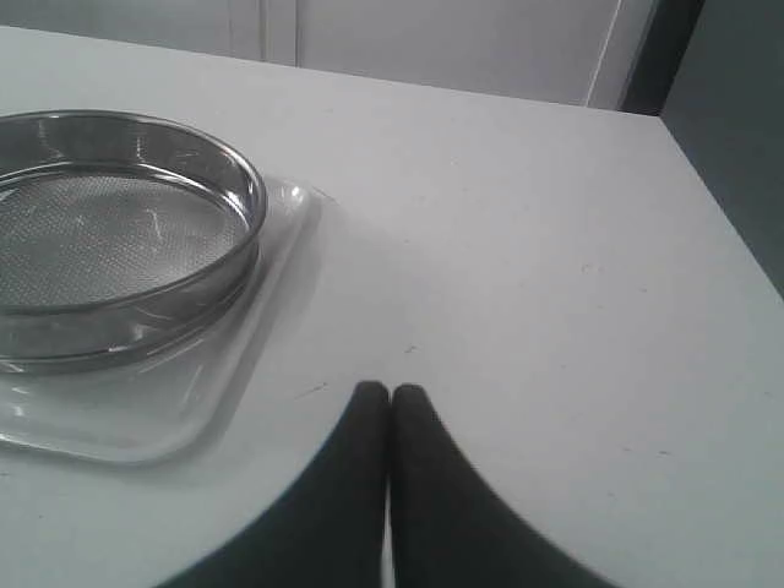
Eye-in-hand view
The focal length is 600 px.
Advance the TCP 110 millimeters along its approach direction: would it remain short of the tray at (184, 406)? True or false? true
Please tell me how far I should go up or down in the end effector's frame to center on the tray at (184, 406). 97 millimeters down
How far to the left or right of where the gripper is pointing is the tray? 100 millimeters left
